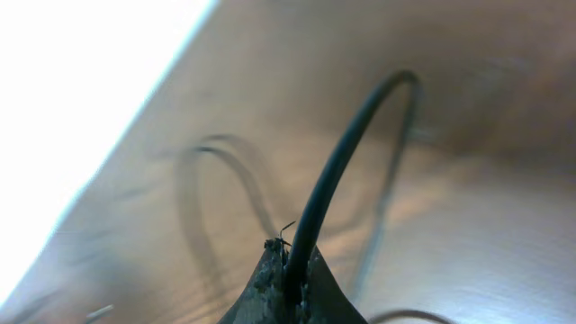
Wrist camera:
So is the spot at pixel (535, 207) further from the camera than 10 inches, would you say?
A) Yes
B) No
B)
Camera-wise, the spot at pixel (400, 101) or the spot at pixel (309, 112), which is closer?
A) the spot at pixel (400, 101)
B) the spot at pixel (309, 112)
A)
What distance is the spot at pixel (485, 211) from the camera at?
A) 24.0 inches
B) 13.5 inches
C) 7.6 inches
D) 42.7 inches
C)
Estimate how far from the lens the spot at pixel (328, 29) is.
A) 5.8 inches
B) 10.9 inches
C) 3.1 inches
B)
How far would I have to move to get from the spot at pixel (485, 211) to the spot at pixel (535, 207) in a straight line?
A) 4.0 inches
B) 2.0 inches
C) 1.0 inches
D) 8.1 inches
C)
